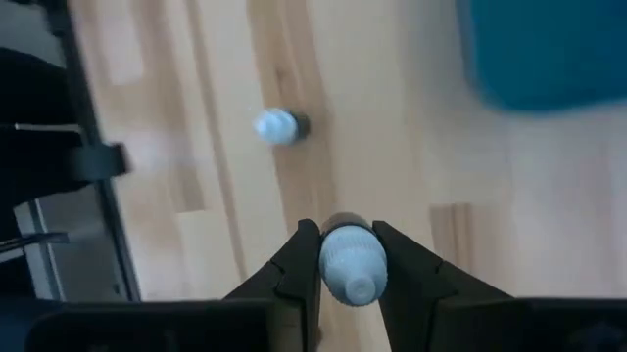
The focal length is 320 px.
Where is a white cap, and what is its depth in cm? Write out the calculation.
Position in the image: (354, 260)
Edge pixels: (353, 225), (353, 305)
Apparent size = 305 - 225 = 80 px
Physical size ≈ 2.1 cm
Distance = focal length * physical size / apparent size = 320 * 2.1 / 80 = 8.4 cm
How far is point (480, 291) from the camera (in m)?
0.060
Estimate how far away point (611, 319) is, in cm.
3.6
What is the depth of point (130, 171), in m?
0.246
